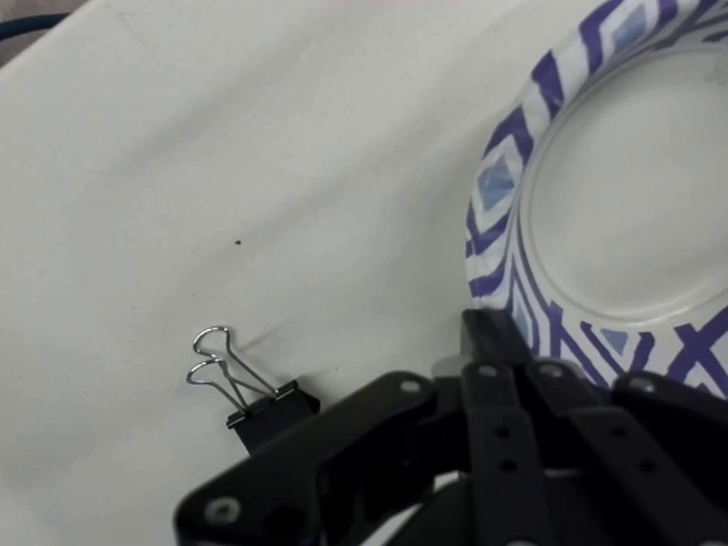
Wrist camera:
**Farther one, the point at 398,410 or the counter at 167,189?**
The more distant is the counter at 167,189.

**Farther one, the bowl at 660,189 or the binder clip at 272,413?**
The more distant is the binder clip.

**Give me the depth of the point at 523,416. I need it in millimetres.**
Roughly 101 millimetres from the viewpoint.

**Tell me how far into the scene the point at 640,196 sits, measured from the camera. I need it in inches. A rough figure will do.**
Looks like 8 inches.

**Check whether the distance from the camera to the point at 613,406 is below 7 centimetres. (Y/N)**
N

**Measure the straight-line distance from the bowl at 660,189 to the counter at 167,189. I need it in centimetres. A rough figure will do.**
roughly 17 centimetres

